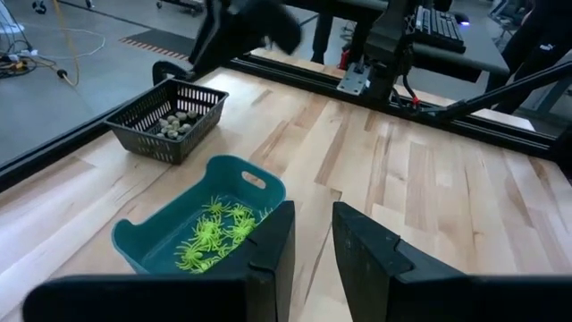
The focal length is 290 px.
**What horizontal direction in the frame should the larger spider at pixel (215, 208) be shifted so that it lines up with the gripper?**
right

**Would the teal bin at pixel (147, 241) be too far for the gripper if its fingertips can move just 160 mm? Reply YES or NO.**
YES

